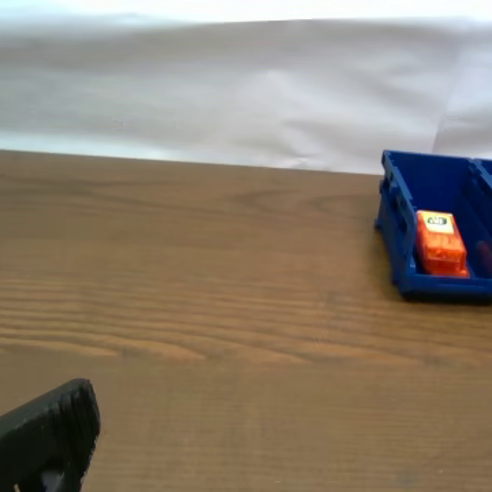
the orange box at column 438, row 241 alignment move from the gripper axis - 103 millimetres to the right, 98 millimetres down
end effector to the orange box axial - 294 millimetres
